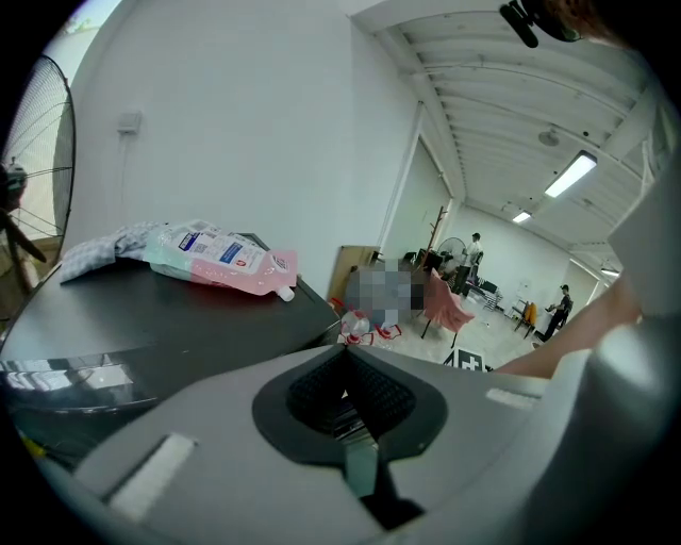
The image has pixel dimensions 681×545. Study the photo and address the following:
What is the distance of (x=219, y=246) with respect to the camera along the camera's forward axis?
0.769ft

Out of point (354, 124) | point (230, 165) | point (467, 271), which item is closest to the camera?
point (230, 165)

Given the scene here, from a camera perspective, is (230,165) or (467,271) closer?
(230,165)

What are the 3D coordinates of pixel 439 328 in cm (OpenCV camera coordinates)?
(151.1, 95.8, 220.3)

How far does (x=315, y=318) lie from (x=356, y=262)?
52.04 inches

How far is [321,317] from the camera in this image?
0.770 ft

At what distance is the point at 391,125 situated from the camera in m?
1.039

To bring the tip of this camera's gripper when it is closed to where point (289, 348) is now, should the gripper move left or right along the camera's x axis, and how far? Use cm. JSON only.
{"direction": "left", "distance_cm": 7.0}

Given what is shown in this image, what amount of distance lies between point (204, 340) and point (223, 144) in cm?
76.2

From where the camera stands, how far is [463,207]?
3.824 metres

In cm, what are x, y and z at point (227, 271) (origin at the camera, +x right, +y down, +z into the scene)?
(-17.7, 0.7, 21.2)

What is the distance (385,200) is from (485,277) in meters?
4.208

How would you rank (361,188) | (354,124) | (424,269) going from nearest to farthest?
(354,124)
(361,188)
(424,269)

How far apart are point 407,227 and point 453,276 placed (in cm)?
184.7

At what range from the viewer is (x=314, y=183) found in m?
0.866

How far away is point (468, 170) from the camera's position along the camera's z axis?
8.096ft

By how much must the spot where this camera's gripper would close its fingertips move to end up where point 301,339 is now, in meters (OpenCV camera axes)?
(-0.061, 0.037, 0.079)

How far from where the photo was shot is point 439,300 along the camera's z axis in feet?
5.962

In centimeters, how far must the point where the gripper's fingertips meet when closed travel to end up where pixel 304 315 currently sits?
13.6

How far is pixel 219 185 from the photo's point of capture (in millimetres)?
544

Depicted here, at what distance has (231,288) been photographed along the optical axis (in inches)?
8.66

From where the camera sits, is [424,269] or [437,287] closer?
[437,287]

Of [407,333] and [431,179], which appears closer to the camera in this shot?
[407,333]

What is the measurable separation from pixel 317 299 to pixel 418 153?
8.008 ft

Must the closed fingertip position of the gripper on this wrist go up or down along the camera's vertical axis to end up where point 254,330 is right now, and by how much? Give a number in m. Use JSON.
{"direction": "down", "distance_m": 0.024}

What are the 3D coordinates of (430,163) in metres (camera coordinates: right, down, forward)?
(1.407, -1.690, 2.143)

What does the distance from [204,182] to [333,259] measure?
0.985 meters
